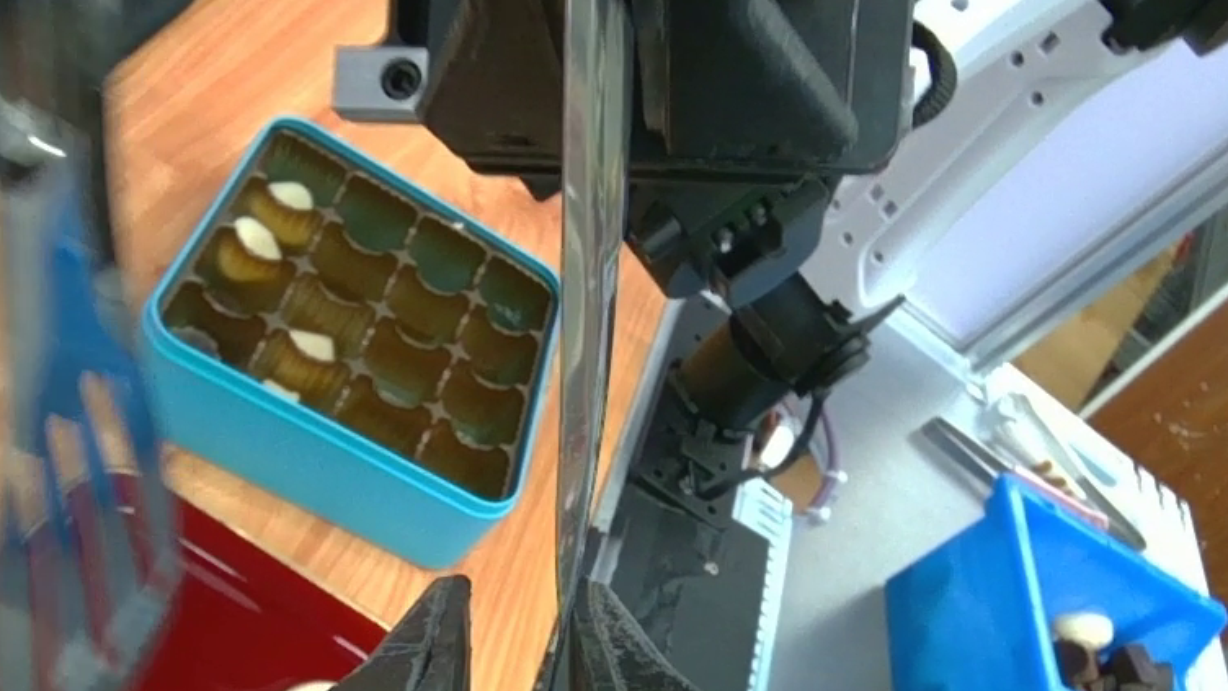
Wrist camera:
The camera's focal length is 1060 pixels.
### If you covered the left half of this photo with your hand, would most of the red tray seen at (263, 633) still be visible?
no

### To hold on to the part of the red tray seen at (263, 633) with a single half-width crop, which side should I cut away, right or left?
right

